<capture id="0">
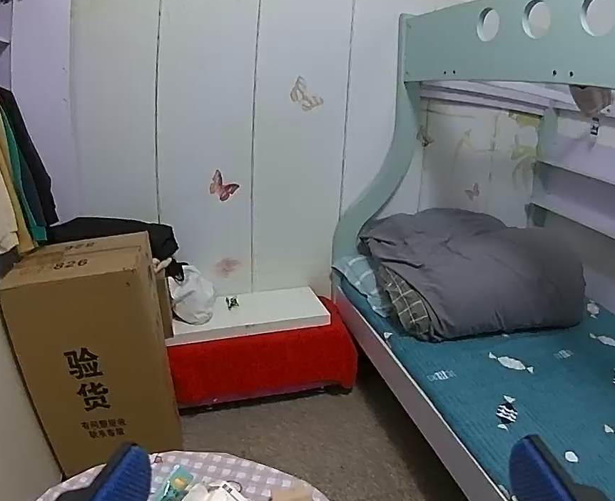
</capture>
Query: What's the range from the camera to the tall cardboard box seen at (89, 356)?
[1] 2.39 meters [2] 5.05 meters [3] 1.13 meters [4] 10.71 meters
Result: 3
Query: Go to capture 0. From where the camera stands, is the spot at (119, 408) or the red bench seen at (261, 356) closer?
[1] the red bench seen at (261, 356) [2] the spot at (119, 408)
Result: 2
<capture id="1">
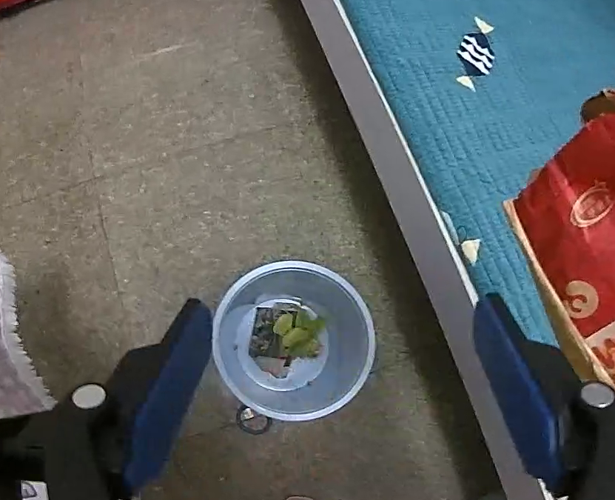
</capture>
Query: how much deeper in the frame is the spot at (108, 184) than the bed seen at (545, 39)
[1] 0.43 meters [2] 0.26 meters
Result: 2
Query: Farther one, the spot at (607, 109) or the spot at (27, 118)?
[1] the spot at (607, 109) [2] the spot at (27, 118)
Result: 2
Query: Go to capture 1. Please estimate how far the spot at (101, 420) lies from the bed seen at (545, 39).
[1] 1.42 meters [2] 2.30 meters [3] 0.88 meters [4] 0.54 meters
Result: 3
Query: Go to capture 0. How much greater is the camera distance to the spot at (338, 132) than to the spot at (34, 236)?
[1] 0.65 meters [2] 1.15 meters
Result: 1
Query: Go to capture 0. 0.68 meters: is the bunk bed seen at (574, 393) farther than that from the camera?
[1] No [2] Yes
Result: 2
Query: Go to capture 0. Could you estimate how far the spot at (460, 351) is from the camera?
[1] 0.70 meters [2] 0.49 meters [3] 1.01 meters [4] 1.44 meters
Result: 4
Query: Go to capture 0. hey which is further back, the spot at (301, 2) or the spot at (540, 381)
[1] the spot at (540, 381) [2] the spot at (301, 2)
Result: 2
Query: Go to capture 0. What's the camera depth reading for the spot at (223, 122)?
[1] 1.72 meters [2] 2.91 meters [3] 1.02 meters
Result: 1
